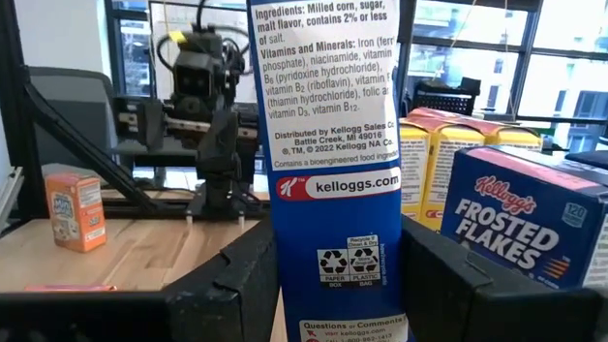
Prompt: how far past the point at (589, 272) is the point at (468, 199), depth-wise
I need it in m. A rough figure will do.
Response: 0.05 m.

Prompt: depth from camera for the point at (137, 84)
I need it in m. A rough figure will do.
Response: The depth is 3.40 m.

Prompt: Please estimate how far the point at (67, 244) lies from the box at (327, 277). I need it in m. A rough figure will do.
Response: 0.61 m

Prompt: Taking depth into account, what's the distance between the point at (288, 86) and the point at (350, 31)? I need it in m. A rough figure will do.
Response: approx 0.02 m

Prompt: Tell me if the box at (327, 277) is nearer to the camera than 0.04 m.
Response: No

